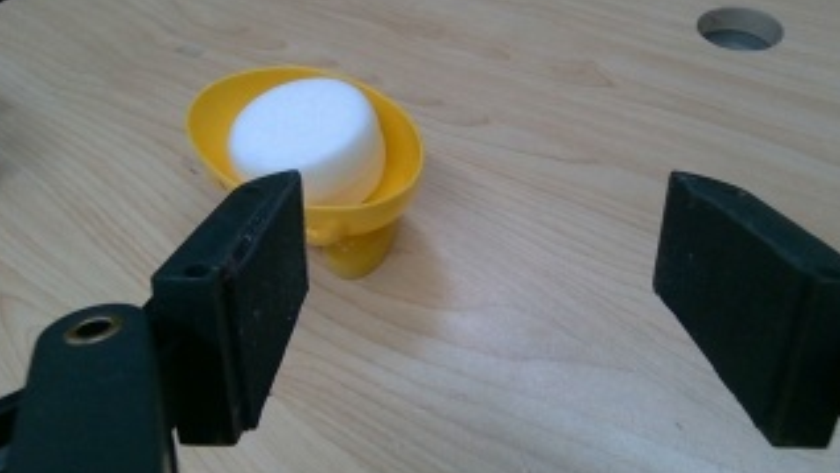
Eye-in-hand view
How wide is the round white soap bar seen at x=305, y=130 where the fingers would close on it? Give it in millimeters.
~64 mm
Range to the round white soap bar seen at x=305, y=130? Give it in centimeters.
~23.7 cm
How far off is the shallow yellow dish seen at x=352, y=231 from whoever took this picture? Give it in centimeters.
~23.0 cm
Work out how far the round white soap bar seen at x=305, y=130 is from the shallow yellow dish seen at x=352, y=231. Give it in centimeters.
~4.6 cm
